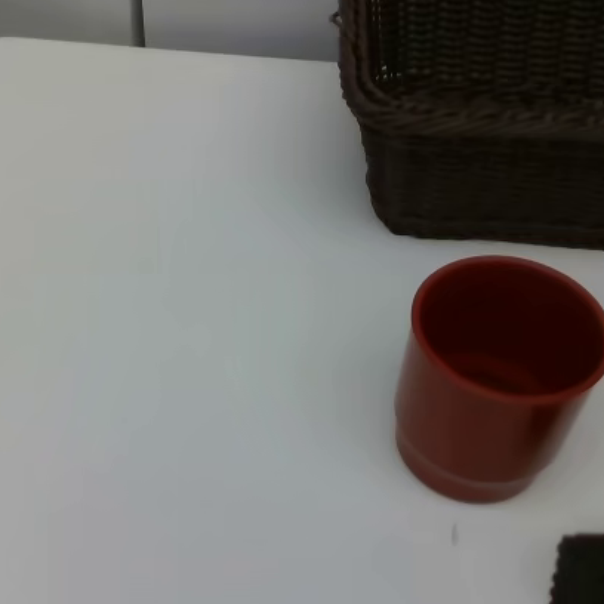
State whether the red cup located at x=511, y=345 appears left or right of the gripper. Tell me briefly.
Confirmed: right.
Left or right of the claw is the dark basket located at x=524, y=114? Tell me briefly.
The answer is right.
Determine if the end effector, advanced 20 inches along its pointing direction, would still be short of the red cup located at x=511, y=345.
No
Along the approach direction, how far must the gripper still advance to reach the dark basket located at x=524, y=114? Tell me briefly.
Roughly 13.4 inches ahead of the tips.
